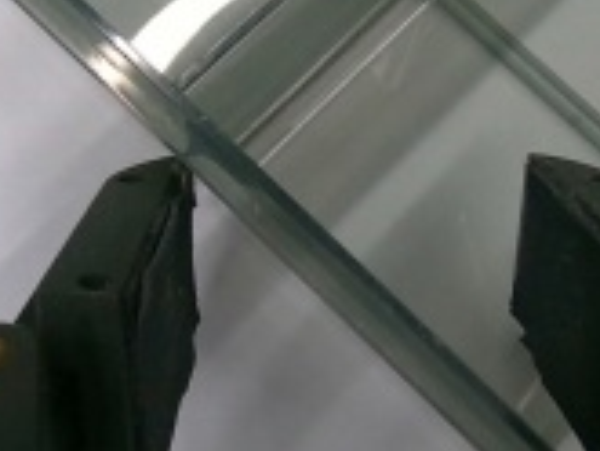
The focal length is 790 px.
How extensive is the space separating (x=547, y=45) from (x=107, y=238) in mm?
79

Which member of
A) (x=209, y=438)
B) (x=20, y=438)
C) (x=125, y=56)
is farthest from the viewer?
(x=209, y=438)

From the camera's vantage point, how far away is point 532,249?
91mm

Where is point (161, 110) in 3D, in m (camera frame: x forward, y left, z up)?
(0.080, 0.014, 0.012)

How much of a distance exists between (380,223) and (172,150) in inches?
1.28

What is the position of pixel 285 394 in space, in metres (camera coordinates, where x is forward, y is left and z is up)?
(0.112, 0.002, -0.024)

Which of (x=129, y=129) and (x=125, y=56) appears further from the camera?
(x=129, y=129)

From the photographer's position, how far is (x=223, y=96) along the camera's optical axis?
118mm

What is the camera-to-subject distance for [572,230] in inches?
3.12

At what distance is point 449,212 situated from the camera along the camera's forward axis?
11.6cm

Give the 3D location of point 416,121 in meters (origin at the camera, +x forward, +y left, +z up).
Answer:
(0.119, -0.018, 0.016)

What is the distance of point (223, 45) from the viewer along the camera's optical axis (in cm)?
12.0

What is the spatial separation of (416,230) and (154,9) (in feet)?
0.171

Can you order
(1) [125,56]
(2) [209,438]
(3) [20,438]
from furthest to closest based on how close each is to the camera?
(2) [209,438], (1) [125,56], (3) [20,438]

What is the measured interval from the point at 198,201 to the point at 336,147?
0.86 inches

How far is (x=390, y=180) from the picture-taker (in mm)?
117

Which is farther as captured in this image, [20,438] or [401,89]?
[401,89]

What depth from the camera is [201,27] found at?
0.396ft

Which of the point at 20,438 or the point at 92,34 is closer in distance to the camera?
the point at 20,438

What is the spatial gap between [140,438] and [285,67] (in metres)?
0.067

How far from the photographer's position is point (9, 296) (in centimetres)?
11.3

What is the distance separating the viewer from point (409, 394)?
112 mm
